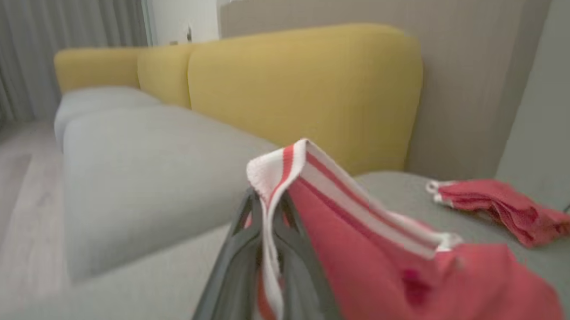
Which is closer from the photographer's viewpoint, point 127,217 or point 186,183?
point 127,217

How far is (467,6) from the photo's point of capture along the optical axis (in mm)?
694

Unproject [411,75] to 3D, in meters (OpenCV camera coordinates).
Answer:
(0.331, -0.223, 0.722)

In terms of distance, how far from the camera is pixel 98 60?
2085 millimetres

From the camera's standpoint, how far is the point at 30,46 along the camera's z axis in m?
2.351

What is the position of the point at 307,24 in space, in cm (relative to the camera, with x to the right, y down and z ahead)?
(9.0, -55.4, 110.4)

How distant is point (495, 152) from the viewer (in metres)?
0.785

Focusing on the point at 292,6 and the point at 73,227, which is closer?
the point at 73,227

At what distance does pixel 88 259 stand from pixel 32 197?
3.664ft

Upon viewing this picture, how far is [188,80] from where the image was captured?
1444 millimetres

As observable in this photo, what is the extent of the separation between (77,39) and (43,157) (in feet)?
5.685

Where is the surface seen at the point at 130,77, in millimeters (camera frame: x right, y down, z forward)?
(-1357, -734, 2246)

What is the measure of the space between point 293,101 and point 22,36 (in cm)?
312.8

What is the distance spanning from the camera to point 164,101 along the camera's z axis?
68.72 inches

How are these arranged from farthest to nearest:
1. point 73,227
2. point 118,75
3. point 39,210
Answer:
1. point 118,75
2. point 39,210
3. point 73,227

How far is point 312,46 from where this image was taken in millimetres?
720

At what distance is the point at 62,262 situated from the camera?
2.451ft

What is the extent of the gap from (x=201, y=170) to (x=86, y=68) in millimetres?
2215

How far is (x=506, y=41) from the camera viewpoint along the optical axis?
650mm

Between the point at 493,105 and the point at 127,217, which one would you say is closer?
the point at 127,217

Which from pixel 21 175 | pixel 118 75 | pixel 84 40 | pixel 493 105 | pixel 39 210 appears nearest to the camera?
pixel 493 105

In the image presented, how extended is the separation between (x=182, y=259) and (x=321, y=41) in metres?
0.626

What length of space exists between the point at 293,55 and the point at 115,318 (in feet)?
2.390
